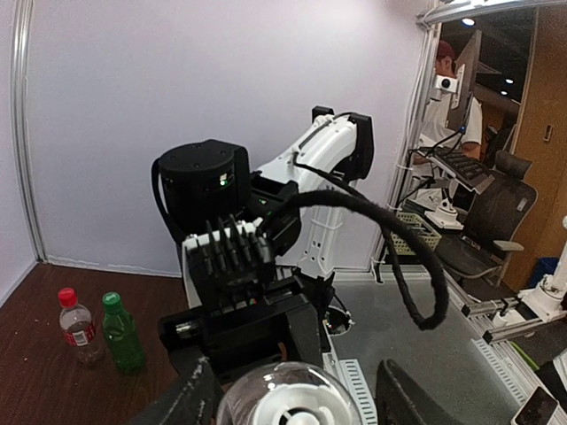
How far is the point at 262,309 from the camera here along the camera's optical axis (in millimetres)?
175

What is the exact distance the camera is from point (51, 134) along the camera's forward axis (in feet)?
1.85

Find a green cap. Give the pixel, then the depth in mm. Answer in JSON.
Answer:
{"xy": [111, 299], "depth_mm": 386}

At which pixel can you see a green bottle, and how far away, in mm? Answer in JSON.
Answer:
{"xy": [121, 336], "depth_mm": 400}

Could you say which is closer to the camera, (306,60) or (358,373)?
(358,373)

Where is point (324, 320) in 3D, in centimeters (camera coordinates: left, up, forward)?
(-7.6, -22.5, 65.4)

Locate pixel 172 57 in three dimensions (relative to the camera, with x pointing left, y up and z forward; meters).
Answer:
(0.262, 0.361, 0.553)

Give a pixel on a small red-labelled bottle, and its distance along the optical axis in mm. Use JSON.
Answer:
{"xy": [81, 331], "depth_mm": 386}

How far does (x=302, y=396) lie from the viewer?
8.2 centimetres

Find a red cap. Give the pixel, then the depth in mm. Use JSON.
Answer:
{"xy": [68, 297], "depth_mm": 368}

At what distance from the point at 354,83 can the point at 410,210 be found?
2.421ft

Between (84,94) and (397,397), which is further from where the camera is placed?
(84,94)

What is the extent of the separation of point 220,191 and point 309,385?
0.15 meters

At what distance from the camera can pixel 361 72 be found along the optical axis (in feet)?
2.05

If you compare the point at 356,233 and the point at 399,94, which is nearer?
the point at 399,94

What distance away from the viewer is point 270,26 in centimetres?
55.5

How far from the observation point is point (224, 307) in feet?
0.56

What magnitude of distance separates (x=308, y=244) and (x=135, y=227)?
0.47 meters

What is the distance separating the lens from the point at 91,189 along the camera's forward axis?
0.64m

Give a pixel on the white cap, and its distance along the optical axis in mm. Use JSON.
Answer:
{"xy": [300, 408], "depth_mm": 80}

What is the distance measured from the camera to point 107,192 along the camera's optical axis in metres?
0.65

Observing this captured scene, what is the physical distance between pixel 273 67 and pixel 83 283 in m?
0.69
